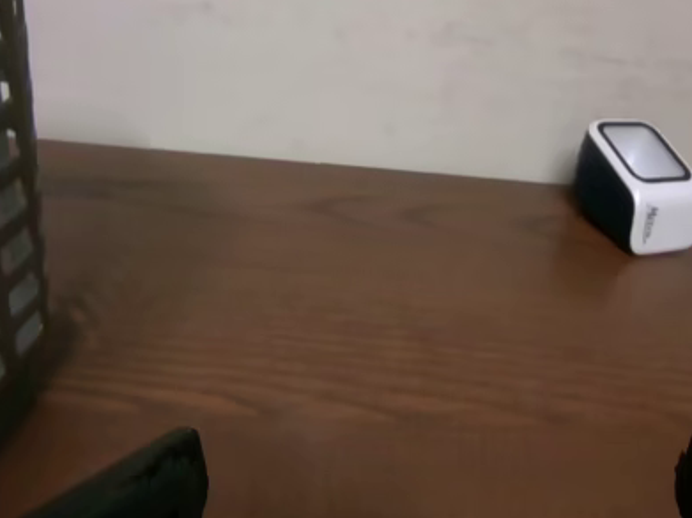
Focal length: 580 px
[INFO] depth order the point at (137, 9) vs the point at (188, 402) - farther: The point at (137, 9).
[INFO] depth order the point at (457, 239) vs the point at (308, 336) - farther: The point at (457, 239).
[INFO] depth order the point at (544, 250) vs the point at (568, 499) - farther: The point at (544, 250).
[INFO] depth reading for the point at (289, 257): 45.7 cm.
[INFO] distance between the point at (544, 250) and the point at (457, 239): 7.7 cm.
